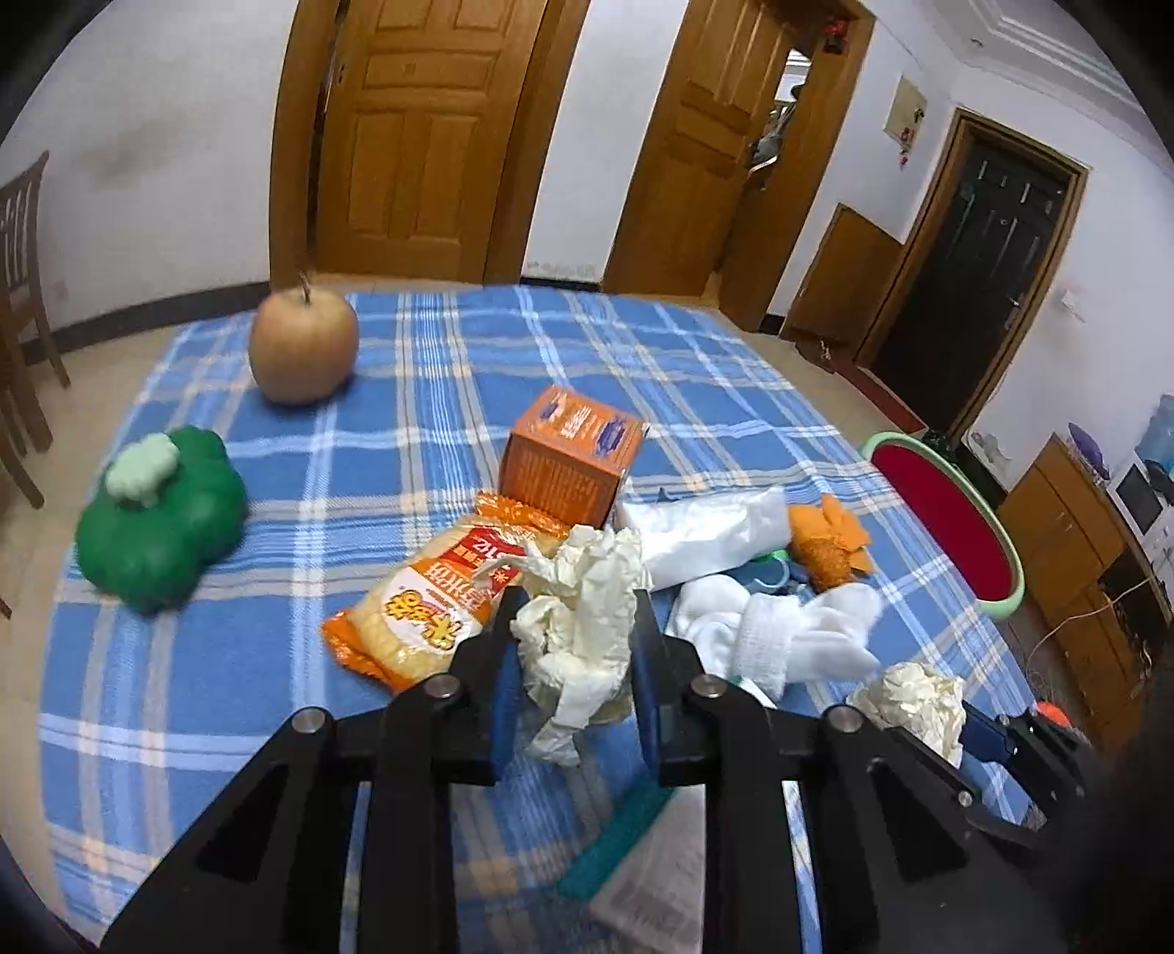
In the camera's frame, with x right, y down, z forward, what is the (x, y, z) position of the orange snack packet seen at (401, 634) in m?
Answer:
-0.055, 0.046, 0.126
